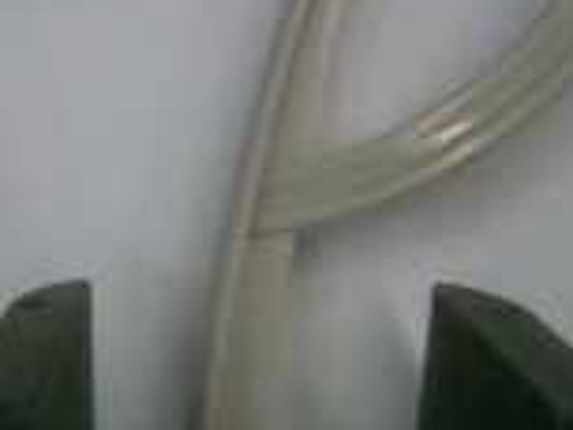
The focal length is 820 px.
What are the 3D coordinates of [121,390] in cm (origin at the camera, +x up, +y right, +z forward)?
(-2.5, -2.4, 11.3)

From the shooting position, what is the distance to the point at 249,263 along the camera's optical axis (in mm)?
113

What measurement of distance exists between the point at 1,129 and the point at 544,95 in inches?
3.17

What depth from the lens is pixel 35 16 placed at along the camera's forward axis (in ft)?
0.433

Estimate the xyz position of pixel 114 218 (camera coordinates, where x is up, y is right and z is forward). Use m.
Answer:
(-0.001, -0.026, 0.122)

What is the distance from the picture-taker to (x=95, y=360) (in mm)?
115

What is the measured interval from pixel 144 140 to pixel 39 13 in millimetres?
29

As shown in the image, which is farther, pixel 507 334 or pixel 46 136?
pixel 46 136

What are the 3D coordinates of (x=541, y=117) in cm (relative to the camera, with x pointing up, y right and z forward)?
(1.4, 3.8, 13.0)

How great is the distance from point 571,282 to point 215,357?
5.3 cm

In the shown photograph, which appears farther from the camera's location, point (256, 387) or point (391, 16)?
point (391, 16)

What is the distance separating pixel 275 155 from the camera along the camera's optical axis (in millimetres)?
119

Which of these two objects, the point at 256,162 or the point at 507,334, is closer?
the point at 507,334

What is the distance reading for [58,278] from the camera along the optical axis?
11.8cm

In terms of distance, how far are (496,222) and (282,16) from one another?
4.4 cm

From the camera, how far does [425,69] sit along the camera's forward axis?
0.132m

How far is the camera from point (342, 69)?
0.431ft

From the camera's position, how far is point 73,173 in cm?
12.4

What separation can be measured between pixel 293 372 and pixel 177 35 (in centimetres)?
5.7

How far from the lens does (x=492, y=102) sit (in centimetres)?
12.1

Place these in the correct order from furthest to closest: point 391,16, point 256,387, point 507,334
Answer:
point 391,16 → point 256,387 → point 507,334

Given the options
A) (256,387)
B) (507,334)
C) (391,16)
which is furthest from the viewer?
(391,16)
